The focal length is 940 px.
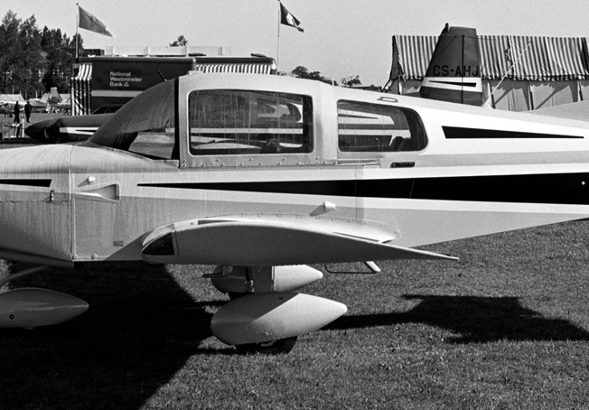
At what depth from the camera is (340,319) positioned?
8336 millimetres

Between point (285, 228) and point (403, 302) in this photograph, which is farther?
point (403, 302)

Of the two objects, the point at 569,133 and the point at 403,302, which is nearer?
the point at 569,133

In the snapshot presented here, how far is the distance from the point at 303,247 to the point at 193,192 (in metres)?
1.15

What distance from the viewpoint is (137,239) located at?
7.00 m

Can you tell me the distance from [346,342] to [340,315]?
1.90 ft

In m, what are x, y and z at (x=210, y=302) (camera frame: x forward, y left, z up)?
(9.17, 0.80, -0.93)

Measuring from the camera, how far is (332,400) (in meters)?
6.19

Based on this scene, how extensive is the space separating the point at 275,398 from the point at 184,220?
1533 mm

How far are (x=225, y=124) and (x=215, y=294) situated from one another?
9.28ft

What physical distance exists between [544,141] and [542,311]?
1.85 metres

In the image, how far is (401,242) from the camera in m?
7.22

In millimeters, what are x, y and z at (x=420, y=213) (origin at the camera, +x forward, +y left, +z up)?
(7264, -977, -67)

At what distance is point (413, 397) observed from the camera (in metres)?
6.22

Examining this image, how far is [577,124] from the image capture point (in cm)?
772

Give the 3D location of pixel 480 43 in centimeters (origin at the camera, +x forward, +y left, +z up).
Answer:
(4236, -845, 735)

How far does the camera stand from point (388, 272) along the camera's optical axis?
1036 centimetres

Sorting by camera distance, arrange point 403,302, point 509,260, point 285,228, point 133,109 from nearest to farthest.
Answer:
1. point 285,228
2. point 133,109
3. point 403,302
4. point 509,260

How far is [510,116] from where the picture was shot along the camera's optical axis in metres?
7.57

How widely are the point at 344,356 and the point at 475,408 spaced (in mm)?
1481

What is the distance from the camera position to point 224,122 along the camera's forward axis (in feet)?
23.2

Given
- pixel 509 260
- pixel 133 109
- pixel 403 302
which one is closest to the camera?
pixel 133 109
